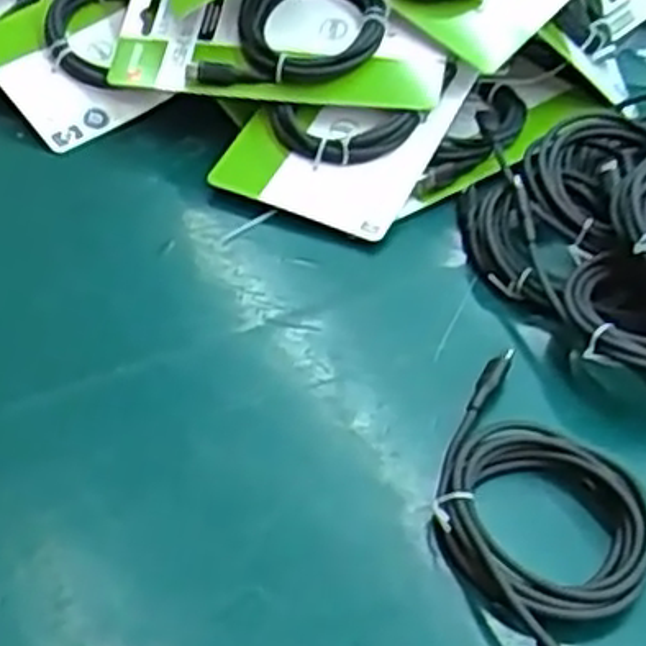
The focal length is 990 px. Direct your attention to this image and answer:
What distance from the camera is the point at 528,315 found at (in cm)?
47.0

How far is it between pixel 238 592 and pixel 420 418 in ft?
0.35

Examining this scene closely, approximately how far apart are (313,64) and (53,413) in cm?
24.6

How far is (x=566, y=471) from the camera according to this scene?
1.306 ft

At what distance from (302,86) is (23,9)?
0.20 metres

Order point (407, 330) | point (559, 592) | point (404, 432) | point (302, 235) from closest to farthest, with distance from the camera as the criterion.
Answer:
point (559, 592)
point (404, 432)
point (407, 330)
point (302, 235)

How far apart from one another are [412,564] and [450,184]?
0.24 m

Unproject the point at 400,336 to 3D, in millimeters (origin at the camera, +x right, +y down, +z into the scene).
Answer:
(34, 7, 443)

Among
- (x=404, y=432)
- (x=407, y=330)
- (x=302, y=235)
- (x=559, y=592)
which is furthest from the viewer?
(x=302, y=235)

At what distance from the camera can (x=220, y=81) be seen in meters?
0.54

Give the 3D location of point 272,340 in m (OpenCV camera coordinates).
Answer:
(-0.023, 0.008, 0.446)

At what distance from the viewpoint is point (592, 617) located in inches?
13.44

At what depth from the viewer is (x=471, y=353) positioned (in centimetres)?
43.6

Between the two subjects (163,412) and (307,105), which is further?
(307,105)

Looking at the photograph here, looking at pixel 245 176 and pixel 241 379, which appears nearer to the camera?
pixel 241 379

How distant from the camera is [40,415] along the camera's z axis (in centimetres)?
40.8

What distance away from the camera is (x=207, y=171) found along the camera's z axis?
0.53m

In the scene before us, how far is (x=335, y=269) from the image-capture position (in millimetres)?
487

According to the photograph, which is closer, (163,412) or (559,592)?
(559,592)

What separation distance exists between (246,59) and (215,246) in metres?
0.11

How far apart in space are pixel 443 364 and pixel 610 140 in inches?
7.28

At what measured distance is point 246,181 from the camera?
52.0 centimetres

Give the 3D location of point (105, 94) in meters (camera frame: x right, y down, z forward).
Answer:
(-0.124, -0.129, 0.570)
